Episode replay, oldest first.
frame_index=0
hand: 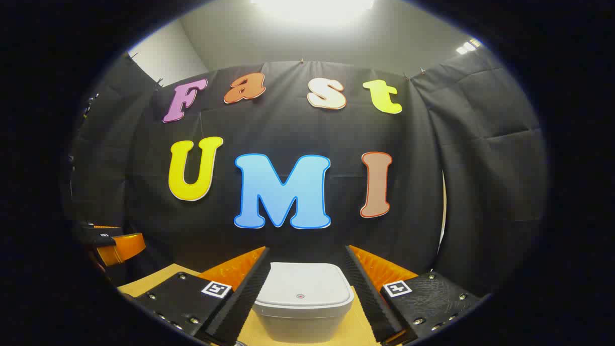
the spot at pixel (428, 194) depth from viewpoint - 547 millimetres.
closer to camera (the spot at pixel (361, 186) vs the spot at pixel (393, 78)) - The spot at pixel (361, 186).
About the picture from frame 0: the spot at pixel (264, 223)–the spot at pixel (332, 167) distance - 333 millimetres.
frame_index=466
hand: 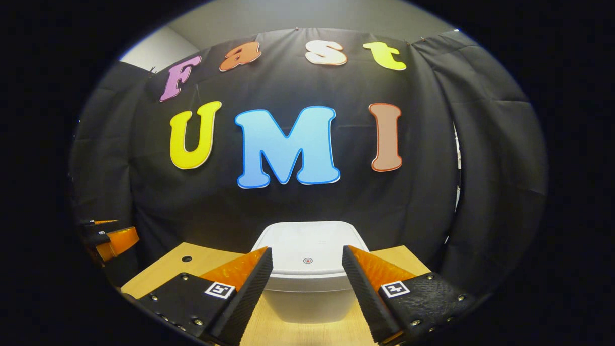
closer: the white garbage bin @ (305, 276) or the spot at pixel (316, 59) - The white garbage bin @ (305, 276).
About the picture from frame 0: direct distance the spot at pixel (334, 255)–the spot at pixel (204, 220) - 538 millimetres.
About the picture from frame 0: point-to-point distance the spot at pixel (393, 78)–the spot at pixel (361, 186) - 783 millimetres.
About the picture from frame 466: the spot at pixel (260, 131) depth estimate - 502 millimetres.
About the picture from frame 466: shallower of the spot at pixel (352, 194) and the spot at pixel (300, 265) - The spot at pixel (300, 265).
